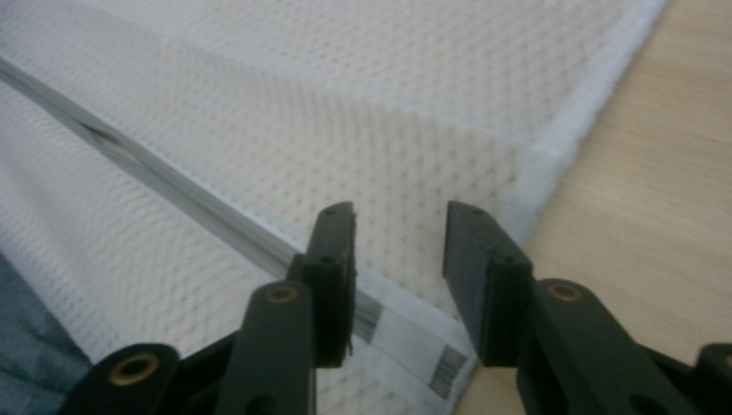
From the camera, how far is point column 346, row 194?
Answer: The distance from the camera to point column 346, row 194 is 0.166 m.
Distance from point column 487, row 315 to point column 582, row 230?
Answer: Going straight from point column 582, row 230 to point column 487, row 315 covers 0.077 m.
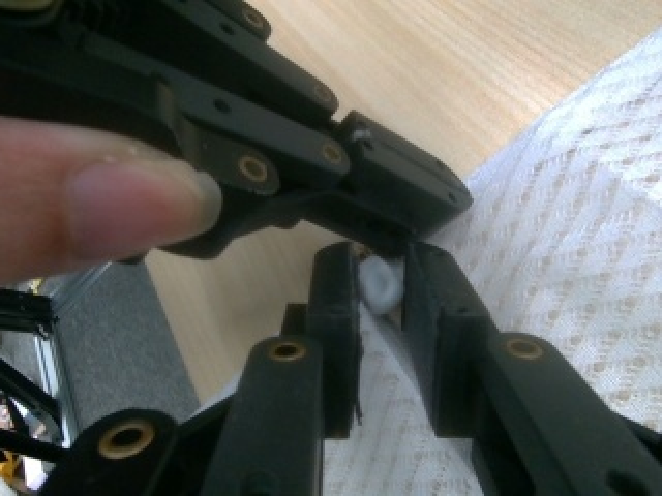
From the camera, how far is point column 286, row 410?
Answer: The distance from the camera to point column 286, row 410 is 0.068 m.
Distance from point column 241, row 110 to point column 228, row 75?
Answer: Going straight from point column 228, row 75 to point column 241, row 110 covers 0.012 m.
